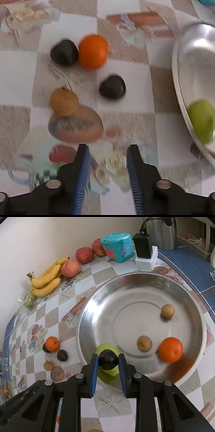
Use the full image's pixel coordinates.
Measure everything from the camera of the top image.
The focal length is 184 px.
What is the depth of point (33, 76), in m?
0.175
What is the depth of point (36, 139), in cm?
15.8
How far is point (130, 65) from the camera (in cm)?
21.2
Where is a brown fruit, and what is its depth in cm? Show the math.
Location: (64, 101)
Endpoints: (60, 87), (68, 115)
Size in the image = sqrt((68 - 60)**2 + (115 - 87)**2) = 29 px
True size ~ 2.6 cm
Depth = focal length * true size / size in the image = 184 * 2.6 / 29 = 16.5 cm
